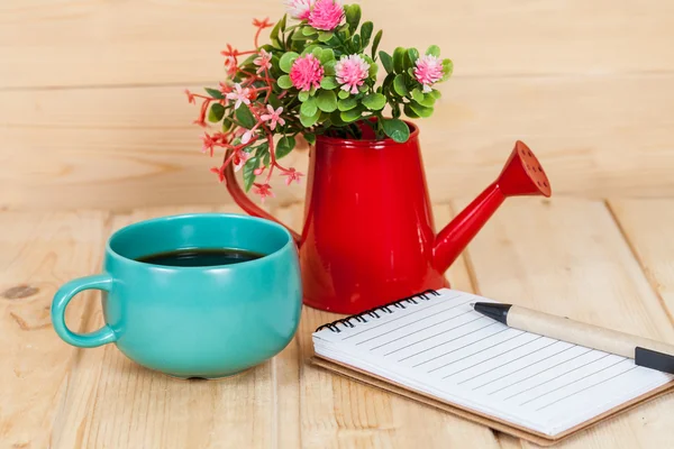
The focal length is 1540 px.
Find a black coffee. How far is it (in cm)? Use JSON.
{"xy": [200, 257], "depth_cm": 88.0}
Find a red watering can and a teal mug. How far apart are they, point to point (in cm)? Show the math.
Red watering can: at (383, 220), depth: about 93.9 cm
Teal mug: at (193, 296), depth: about 81.1 cm
Gap in the image plane: about 11.1 cm
Depth gap = 93.9 - 81.1 = 12.8 cm
Total distance = sqrt(gap in the image plane^2 + depth gap^2) = sqrt(11.1^2 + 12.8^2) = 16.9 cm
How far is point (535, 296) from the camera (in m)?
0.988
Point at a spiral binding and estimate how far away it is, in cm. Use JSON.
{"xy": [376, 310], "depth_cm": 90.7}
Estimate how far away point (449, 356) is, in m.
0.850
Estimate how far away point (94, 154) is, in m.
1.217
